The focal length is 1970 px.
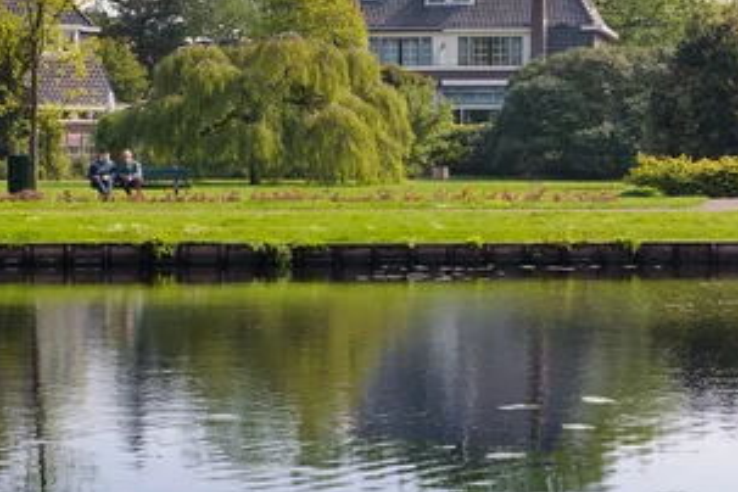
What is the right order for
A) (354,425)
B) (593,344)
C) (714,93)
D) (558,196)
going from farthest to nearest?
(714,93), (558,196), (593,344), (354,425)

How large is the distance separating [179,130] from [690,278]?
23633 millimetres

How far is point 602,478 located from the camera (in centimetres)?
1177

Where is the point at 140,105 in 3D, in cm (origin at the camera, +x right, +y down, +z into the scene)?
(-592, -362, 5097)

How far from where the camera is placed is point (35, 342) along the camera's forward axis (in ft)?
64.4

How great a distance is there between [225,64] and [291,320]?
94.0ft

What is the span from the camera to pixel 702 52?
52.7 m

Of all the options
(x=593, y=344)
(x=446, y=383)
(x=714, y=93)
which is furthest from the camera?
(x=714, y=93)

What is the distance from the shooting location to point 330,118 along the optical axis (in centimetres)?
4887

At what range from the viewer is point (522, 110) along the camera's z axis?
6596 cm

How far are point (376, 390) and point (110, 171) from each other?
28134mm

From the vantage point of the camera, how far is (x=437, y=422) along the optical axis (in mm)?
14075

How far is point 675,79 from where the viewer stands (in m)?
53.6

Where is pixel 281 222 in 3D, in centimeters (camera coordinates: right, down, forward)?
(-151, -40, 3405)

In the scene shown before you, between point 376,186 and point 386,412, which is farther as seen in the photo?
point 376,186

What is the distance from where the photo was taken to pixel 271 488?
1139 cm

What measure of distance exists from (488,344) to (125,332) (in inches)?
154

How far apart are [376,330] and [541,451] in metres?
8.09

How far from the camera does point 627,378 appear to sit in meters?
16.7

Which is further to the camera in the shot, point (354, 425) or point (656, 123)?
point (656, 123)

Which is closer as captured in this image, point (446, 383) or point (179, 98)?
point (446, 383)

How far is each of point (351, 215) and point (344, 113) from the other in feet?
43.7

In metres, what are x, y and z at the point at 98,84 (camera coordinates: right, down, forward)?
(-10.74, -6.44, 78.37)
